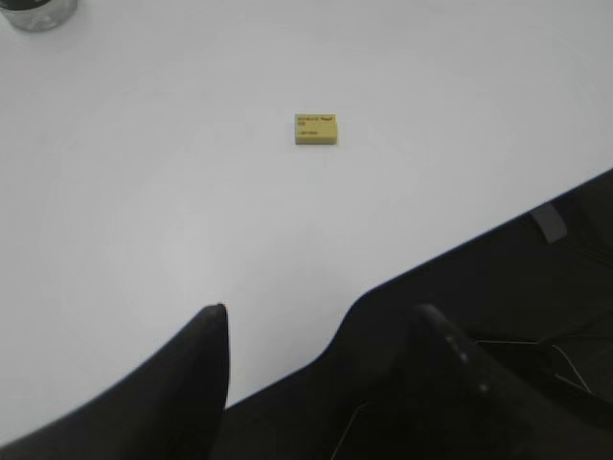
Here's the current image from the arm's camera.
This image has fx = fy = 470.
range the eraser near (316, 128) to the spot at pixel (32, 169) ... 21 cm.
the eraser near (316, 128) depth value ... 36 cm.
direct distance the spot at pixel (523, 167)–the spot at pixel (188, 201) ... 25 cm.
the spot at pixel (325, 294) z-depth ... 32 cm.
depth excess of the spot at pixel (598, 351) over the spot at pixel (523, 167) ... 68 cm.
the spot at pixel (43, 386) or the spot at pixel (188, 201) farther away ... The spot at pixel (188, 201).
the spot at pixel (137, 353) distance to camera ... 30 cm.
